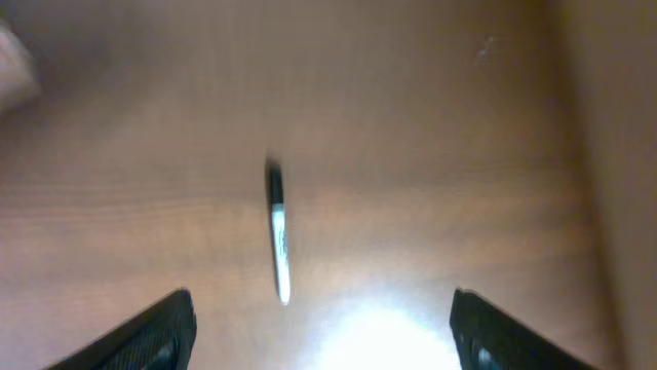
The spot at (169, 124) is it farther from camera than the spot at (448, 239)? no
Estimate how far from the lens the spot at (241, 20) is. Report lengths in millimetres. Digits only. 356
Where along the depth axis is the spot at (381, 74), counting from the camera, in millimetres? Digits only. 384
